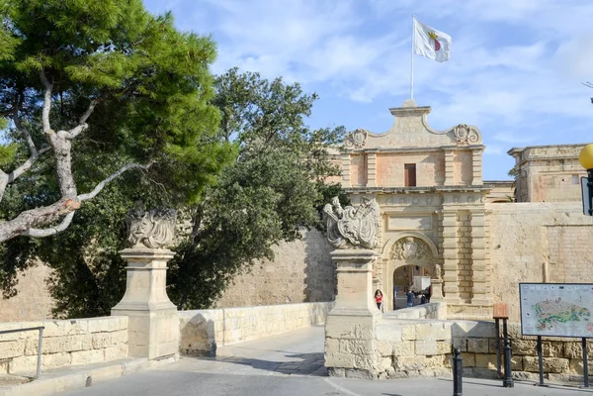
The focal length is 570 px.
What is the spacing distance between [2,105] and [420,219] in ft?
63.0

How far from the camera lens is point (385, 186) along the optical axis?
25.7 metres

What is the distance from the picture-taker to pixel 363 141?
1014 inches

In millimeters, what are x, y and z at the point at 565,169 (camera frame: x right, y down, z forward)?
(14629, -1530, 30828)

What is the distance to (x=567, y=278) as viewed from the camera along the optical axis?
25.3m

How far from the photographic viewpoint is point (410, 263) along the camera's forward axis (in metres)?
25.8

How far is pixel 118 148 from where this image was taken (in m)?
10.8

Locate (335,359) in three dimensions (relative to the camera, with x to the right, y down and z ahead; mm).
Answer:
(573, 2373, 8336)

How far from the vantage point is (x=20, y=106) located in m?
9.46

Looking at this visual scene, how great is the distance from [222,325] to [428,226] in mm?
15034

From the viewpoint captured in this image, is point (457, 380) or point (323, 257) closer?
point (457, 380)

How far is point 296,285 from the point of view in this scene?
2775 cm

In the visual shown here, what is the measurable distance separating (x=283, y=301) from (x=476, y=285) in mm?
9207

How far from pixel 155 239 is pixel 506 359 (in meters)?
5.70

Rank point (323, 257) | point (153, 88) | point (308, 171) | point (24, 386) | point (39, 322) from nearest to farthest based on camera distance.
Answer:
point (24, 386)
point (39, 322)
point (153, 88)
point (308, 171)
point (323, 257)

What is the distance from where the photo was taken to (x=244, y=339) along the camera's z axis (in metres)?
13.3

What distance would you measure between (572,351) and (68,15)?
8363mm

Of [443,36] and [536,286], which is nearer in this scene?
[536,286]

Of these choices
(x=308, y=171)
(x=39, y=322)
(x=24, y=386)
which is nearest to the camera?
(x=24, y=386)

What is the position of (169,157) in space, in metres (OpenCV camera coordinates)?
(-2.26, -0.71, 10.08)

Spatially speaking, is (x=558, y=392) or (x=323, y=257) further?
(x=323, y=257)

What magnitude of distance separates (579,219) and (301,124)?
13.4m

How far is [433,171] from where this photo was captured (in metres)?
25.2
